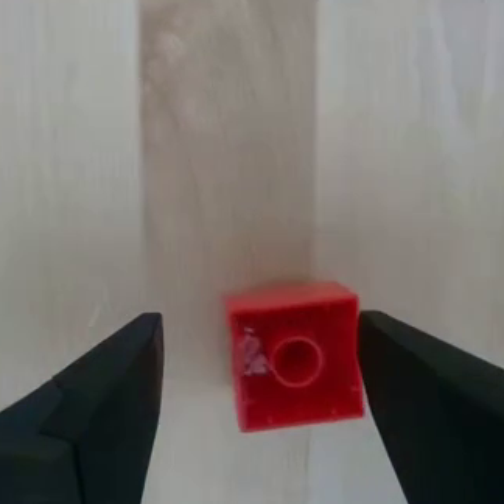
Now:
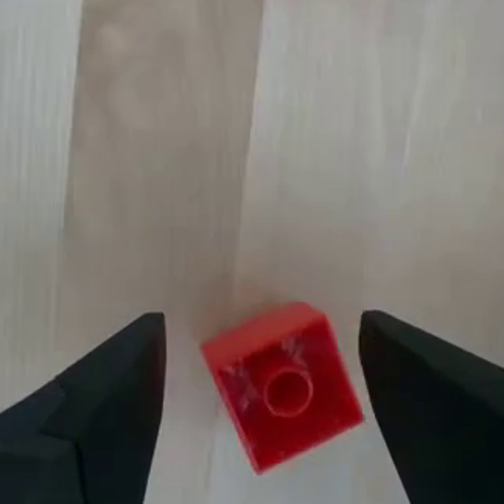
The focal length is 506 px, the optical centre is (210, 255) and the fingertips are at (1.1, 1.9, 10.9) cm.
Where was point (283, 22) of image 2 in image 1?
[340, 5]
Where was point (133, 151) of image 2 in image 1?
[201, 150]
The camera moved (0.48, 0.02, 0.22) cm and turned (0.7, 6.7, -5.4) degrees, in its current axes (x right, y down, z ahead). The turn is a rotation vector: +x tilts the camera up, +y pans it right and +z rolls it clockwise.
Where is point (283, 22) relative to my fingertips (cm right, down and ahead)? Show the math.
Match in image 1: (340, 5)
Lens distortion: small
Without the rotation = (340, 5) rotated by (-0.7, -6.7, 5.4) degrees = (300, 29)
Disparity in x = 300 − 283 = 17 px
Pixels from centre = 300 − 210 = 90 px
Depth = (focal length × move right − pixels from centre × move ahead) ÷ disparity = (506 × 0.48 − 90 × 0.22) ÷ 17 = (242.88 − 19.8) ÷ 17 = 223.08 ÷ 17 = 13.1 cm
Right of the camera = (x − centre x) × depth ÷ focal length = (283 − 210) × 13.1 ÷ 506 = 1.9 cm
Down from the camera = (y − centre y) × depth ÷ focal length = (22 − 255) × 13.1 ÷ 506 = -6.0 cm
Offset = (right, down, depth) − fingertips = (1.9, -6.0, 13.1) − (1.1, 1.9, 10.9) = (0.8, -7.9, 2.2) cm
Would closing now pinch that exact spot? no
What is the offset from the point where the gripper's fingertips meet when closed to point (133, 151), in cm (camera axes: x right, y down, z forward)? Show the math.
Match in image 1: (201, 150)
Lens distortion: small
Without the rotation = (201, 150) rotated by (-0.7, -6.7, 5.4) degrees = (151, 152)
Disparity in x = 151 − 133 = 18 px
Pixels from centre = 151 − 210 = -59 px
Depth = (focal length × move right − pixels from centre × move ahead) ÷ disparity = (506 × 0.48 − (-59) × 0.22) ÷ 18 = (242.88 − (-12.98)) ÷ 18 = 255.86 ÷ 18 = 14.2 cm
Right of the camera = (x − centre x) × depth ÷ focal length = (133 − 210) × 14.2 ÷ 506 = -2.2 cm
Down from the camera = (y − centre y) × depth ÷ focal length = (151 − 255) × 14.2 ÷ 506 = -2.9 cm
Offset = (right, down, depth) − fingertips = (-2.2, -2.9, 14.2) − (1.1, 1.9, 10.9) = (-3.3, -4.8, 3.3) cm
Would closing now pinch that exact spot? no
